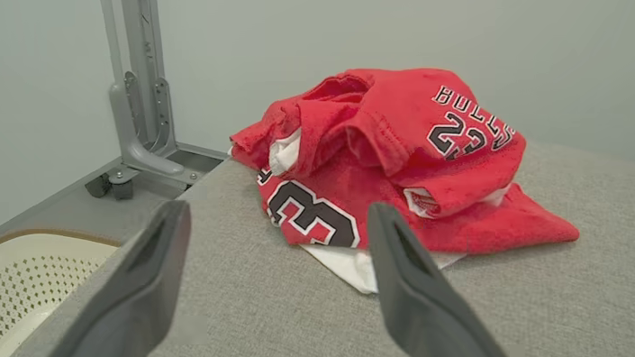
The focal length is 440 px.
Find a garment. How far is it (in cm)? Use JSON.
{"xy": [391, 138], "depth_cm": 26.3}
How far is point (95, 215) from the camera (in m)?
0.975
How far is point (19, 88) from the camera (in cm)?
74.9
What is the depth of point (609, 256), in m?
0.291
